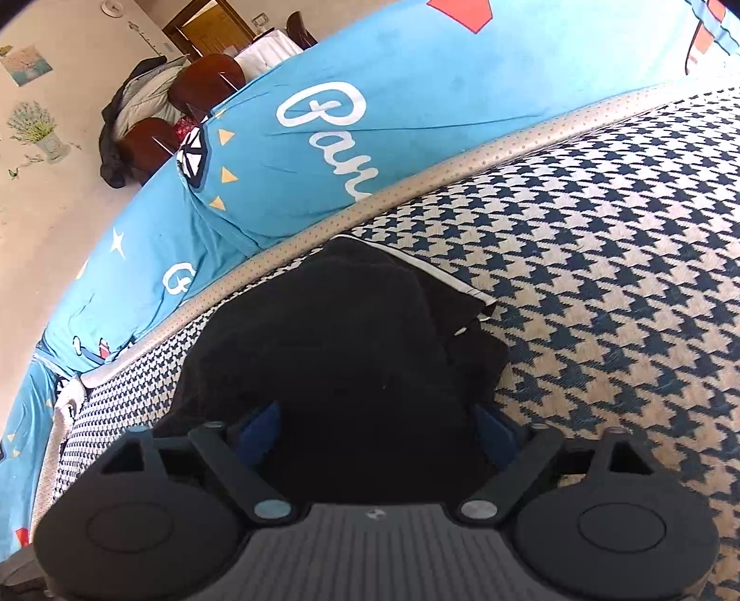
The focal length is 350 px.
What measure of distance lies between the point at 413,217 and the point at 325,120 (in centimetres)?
13.3

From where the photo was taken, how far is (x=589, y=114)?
9.71 inches

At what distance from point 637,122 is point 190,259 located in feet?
1.714

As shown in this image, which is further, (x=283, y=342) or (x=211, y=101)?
(x=211, y=101)

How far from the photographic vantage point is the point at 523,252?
0.211m

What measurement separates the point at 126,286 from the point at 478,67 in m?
0.558

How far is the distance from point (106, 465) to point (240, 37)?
4.403 meters

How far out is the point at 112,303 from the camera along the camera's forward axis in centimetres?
48.6

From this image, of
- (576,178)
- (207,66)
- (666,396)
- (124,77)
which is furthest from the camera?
(124,77)

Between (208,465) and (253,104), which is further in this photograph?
(253,104)

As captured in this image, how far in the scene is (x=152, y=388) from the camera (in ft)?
1.301

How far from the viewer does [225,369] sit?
0.151 m

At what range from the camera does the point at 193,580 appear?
34 mm

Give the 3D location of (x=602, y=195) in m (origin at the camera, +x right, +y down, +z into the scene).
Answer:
(0.162, -0.076, 0.200)

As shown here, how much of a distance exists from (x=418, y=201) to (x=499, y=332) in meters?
0.160

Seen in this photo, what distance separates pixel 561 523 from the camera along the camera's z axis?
4.5 cm

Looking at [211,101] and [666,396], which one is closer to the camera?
[666,396]

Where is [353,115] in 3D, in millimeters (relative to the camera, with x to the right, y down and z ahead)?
(-16, -177, 304)

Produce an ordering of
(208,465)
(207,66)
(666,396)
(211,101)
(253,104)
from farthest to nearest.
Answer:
(211,101) > (207,66) > (253,104) > (666,396) > (208,465)

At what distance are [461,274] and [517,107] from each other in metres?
0.187

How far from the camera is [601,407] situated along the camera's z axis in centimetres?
13.8

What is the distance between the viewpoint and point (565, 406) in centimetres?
14.9

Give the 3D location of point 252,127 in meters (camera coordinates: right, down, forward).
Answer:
(-0.122, -0.182, 0.321)
